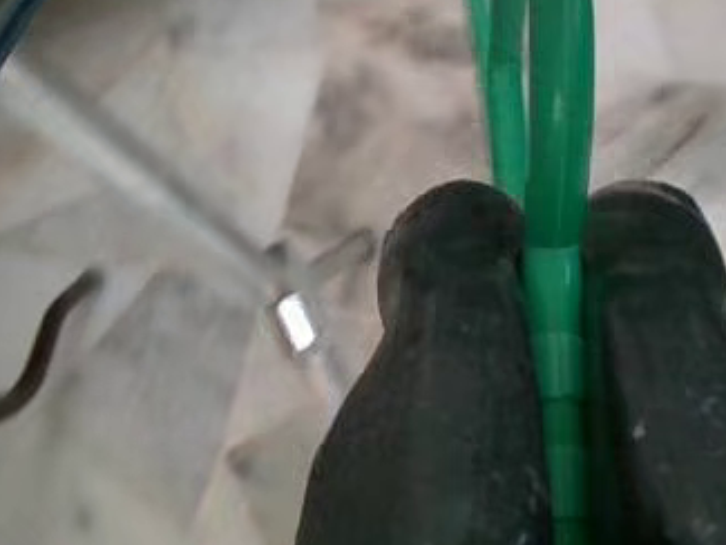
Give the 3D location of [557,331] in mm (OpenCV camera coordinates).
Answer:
(17, 5, 79)

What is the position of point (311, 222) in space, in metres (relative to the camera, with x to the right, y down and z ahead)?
(-0.053, -0.057, 1.007)

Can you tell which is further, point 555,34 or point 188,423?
point 188,423

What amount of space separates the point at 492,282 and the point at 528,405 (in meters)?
0.015

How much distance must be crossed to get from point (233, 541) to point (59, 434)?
0.751ft

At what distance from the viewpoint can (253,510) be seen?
861 millimetres

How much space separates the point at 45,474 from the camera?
36.96 inches

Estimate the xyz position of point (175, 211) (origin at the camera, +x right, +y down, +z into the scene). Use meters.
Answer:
(-0.091, -0.031, 0.461)

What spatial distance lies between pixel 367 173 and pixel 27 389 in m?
0.411

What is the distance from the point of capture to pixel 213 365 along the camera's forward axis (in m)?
0.948

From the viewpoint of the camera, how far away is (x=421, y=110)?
1039 millimetres

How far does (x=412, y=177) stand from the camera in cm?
99.5

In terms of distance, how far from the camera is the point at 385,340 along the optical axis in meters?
0.075

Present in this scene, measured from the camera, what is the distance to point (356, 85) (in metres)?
1.085

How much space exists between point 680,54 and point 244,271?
654mm

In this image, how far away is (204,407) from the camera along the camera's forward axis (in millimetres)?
927

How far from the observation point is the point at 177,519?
2.878 ft

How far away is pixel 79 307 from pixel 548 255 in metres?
1.002

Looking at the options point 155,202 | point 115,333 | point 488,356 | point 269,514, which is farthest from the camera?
point 115,333

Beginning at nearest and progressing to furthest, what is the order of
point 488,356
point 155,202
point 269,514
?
point 488,356, point 155,202, point 269,514

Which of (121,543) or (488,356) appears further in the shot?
(121,543)

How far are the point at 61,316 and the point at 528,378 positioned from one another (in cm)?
92.2
